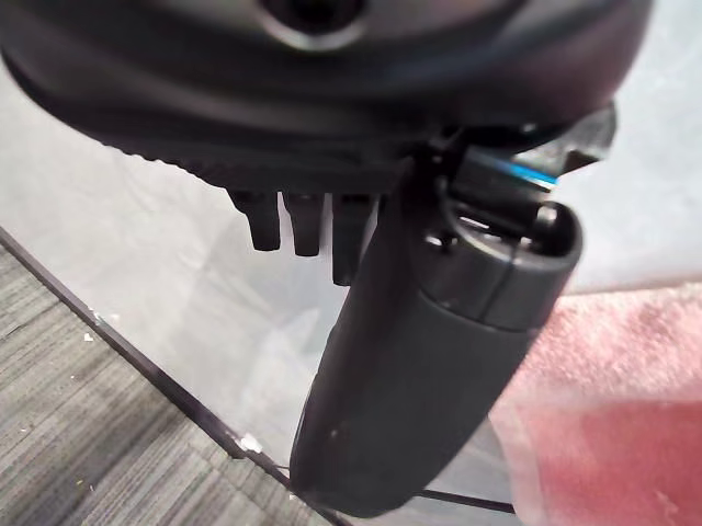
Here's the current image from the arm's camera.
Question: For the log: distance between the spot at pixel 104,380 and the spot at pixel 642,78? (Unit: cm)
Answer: 78.8 centimetres.

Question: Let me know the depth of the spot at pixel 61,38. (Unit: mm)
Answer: 41 millimetres.

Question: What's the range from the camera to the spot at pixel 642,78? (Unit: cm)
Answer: 10.1 centimetres.

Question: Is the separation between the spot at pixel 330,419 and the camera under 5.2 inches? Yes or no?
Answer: Yes.

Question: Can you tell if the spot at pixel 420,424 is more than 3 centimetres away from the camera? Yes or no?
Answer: Yes.

